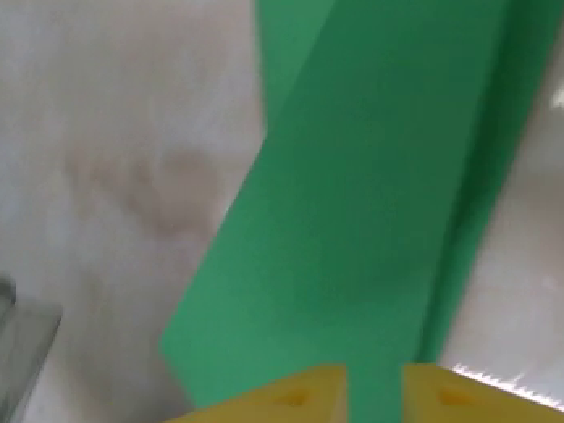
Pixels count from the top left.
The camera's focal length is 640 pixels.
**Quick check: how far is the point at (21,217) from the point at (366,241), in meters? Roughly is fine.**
approximately 0.15 m

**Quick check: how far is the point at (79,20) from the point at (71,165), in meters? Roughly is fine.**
approximately 0.05 m

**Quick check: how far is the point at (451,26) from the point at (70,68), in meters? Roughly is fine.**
approximately 0.13 m

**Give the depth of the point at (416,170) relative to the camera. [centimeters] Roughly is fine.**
approximately 12 cm

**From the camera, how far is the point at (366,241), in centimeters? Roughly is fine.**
approximately 13 cm

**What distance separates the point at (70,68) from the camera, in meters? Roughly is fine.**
approximately 0.21 m

